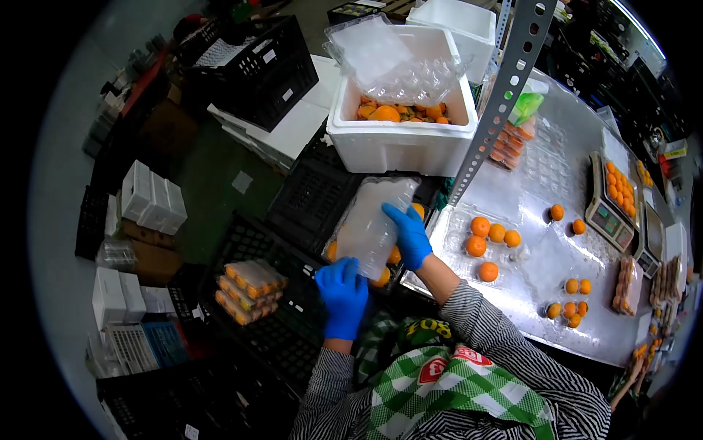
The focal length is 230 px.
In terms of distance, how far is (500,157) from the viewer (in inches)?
22.94

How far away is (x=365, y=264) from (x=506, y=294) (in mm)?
442

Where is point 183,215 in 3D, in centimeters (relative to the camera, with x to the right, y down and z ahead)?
(-180.8, -7.2, 166.1)

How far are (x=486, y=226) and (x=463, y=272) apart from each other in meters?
0.135

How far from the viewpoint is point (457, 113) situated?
0.499 metres

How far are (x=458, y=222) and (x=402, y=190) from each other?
0.250 m

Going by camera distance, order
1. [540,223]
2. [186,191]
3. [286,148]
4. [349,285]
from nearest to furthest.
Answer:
[349,285] < [540,223] < [286,148] < [186,191]

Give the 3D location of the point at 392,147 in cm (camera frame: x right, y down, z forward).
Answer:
(5.2, -15.3, 44.2)

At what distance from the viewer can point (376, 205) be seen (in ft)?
1.442

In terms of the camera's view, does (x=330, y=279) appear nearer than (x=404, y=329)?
Yes

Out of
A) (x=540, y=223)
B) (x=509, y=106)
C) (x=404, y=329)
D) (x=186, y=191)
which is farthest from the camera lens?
(x=186, y=191)

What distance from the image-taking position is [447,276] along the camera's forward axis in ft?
1.110

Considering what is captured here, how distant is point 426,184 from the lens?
56.7 cm

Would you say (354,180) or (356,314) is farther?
(354,180)

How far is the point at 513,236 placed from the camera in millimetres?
521

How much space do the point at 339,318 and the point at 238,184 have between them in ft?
5.745

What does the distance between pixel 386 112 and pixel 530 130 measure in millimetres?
395

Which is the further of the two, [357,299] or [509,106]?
[357,299]

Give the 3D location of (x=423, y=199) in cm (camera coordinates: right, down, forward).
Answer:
(14.4, -6.0, 55.7)

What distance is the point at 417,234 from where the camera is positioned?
35.8 centimetres

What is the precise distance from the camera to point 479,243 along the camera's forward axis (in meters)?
0.522

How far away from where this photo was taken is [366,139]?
0.411 m

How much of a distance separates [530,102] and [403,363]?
0.623 metres
